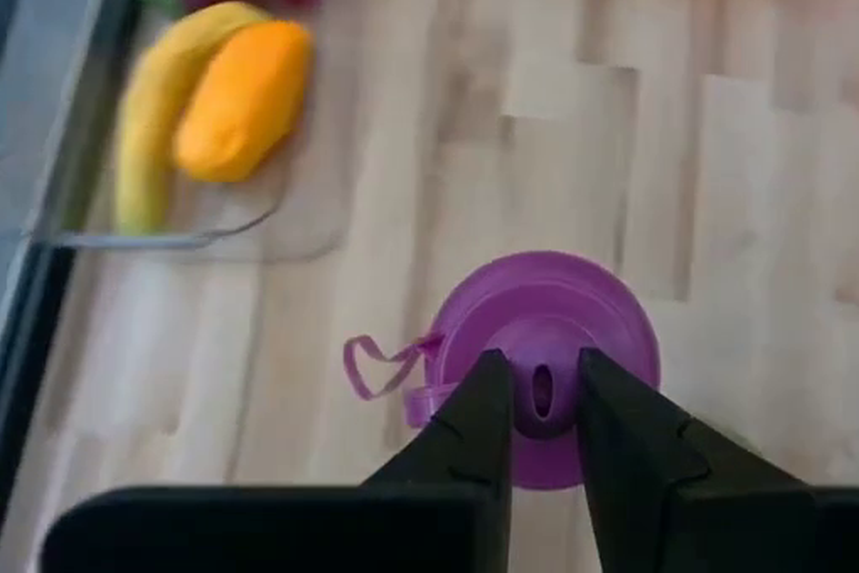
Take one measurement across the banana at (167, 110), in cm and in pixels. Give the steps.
Real span ≈ 15.0 cm
Edges: (115, 215), (222, 3)
Span in pixels = √((222 − 115)² + (215 − 3)²) = 237 px
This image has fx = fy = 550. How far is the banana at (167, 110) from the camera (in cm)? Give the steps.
Distance from the camera = focal length × real span ÷ span in pixels = 550 × 15.0 ÷ 237 = 34.8 cm
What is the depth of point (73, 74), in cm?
37.3
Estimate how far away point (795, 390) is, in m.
0.325
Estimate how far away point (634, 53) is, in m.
0.369
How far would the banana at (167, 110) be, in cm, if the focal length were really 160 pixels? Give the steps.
Distance from the camera = focal length × real span ÷ span in pixels = 160 × 15.0 ÷ 237 = 10.1 cm
